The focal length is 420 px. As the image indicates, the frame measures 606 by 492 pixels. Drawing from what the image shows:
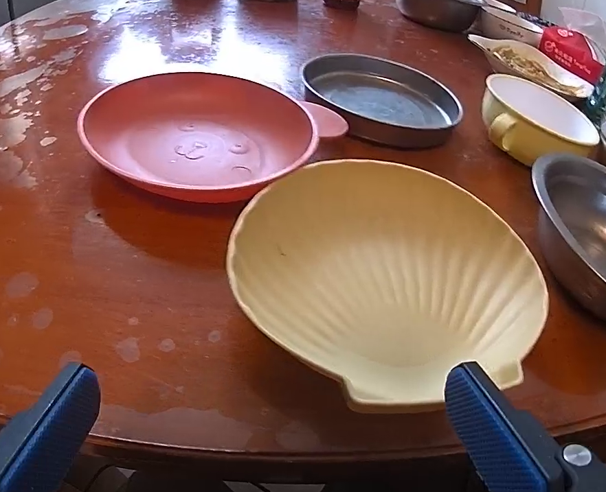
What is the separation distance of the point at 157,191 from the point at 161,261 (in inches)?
1.51

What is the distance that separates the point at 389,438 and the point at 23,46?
0.551 metres

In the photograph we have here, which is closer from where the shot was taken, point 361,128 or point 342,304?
point 342,304

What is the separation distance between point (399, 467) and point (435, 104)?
0.312m

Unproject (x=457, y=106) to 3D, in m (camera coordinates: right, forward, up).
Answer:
(0.132, 0.326, 0.117)

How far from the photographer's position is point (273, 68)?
37.9 centimetres

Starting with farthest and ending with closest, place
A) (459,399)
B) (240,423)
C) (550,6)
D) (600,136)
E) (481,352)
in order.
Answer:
(550,6) → (600,136) → (481,352) → (240,423) → (459,399)

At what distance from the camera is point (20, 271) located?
181mm

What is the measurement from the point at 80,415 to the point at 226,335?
8.9 cm

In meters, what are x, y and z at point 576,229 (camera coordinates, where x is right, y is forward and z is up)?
(0.201, 0.262, 0.012)

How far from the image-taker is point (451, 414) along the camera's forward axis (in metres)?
0.108

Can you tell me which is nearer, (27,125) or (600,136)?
(27,125)

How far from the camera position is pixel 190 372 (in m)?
0.164

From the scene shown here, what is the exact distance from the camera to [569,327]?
0.678 ft

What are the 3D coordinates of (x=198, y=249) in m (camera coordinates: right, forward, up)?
(-0.053, 0.210, -0.002)

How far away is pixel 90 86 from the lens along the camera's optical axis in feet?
1.058

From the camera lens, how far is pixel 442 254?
21.9 centimetres

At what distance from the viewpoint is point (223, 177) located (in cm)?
24.3

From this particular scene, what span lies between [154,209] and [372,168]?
0.407ft

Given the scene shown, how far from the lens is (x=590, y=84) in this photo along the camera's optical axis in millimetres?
458

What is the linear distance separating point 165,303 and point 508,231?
18.1 centimetres

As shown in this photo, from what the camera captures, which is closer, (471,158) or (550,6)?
(471,158)

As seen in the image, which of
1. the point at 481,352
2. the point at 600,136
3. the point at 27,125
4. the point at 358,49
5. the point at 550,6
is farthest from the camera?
the point at 550,6
